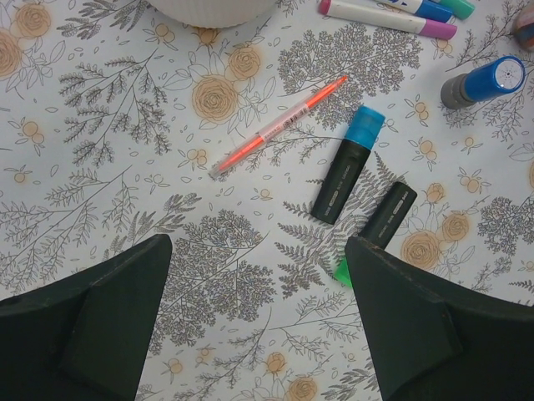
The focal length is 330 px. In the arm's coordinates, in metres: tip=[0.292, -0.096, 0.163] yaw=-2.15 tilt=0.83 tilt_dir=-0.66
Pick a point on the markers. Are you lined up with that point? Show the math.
Markers: pixel (346, 165)
Going straight down, the gripper lands at: (243, 214)
Gap right in the picture: about 0.087 m
Gap up in the picture: about 0.044 m
Picture right, in the arm's axes = (cos(yaw), sin(yaw)) = (cos(-2.15), sin(-2.15)) = (-0.547, -0.837)
Picture up, in the arm's axes = (-sin(yaw), cos(yaw)) = (0.837, -0.547)
Move = gap right * picture right + gap up * picture up = 0.087 * (-0.547, -0.837) + 0.044 * (0.837, -0.547) = (-0.011, -0.097) m
Target = tip + move = (0.292, -0.096) + (-0.011, -0.097) = (0.281, -0.193) m
Distance to move = sqrt((-0.011)^2 + (-0.097)^2) = 0.098 m
Lined up (within 0.02 m)? 0.098 >= 0.02, so no
